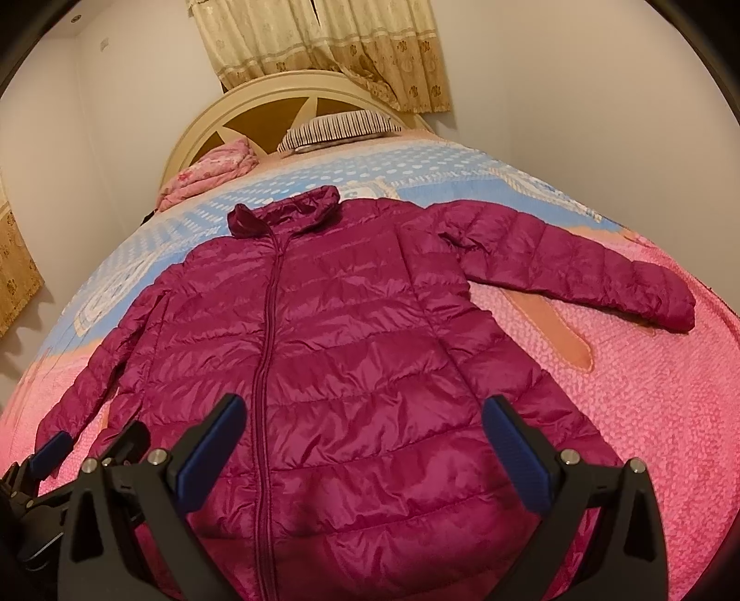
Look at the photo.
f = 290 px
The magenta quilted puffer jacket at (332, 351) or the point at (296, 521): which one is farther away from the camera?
the magenta quilted puffer jacket at (332, 351)
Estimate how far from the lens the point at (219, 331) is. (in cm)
approximately 27.8 cm
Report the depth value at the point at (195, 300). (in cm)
approximately 34.2 cm
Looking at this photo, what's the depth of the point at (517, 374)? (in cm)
approximately 18.0 cm
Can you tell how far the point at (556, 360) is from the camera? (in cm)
approximately 19.7 cm
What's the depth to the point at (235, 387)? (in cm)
approximately 21.5 cm
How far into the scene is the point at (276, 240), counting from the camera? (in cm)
approximately 43.5 cm
